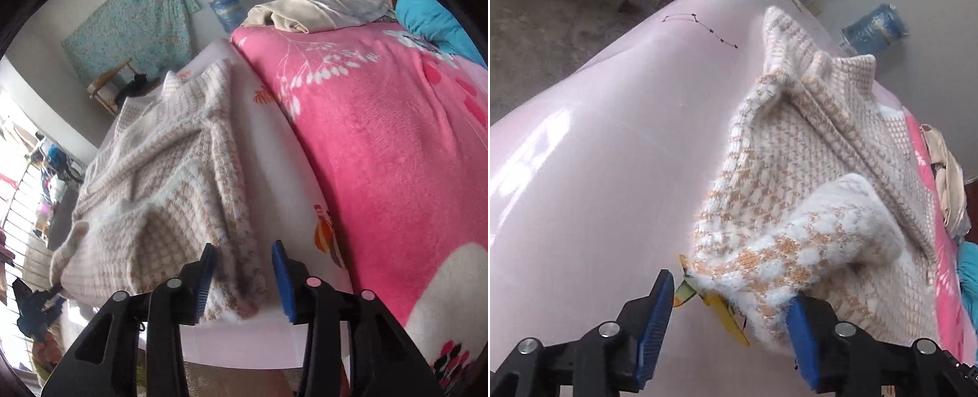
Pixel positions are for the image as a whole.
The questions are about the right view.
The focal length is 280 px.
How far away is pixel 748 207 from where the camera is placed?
15.8 cm

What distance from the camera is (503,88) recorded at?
481 millimetres

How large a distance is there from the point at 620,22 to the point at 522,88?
456 mm

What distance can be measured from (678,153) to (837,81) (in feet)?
0.781

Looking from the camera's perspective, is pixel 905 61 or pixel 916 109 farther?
pixel 916 109

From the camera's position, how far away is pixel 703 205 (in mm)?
147

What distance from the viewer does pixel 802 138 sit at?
0.211 meters

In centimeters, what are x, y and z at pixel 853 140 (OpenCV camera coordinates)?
(12.6, -6.2, 27.8)

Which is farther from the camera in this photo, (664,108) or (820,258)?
(664,108)

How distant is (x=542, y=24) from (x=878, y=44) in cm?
171.0

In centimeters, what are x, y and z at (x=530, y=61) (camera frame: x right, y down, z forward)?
(-53.7, -37.1, 54.4)

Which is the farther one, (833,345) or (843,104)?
(843,104)

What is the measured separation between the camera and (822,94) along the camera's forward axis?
0.261 meters

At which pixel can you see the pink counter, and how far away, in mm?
[564,172], 110 mm

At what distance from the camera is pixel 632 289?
0.110 metres

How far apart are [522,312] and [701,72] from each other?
17.7cm

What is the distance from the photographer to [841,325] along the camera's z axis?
0.075m

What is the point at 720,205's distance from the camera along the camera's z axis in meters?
0.150
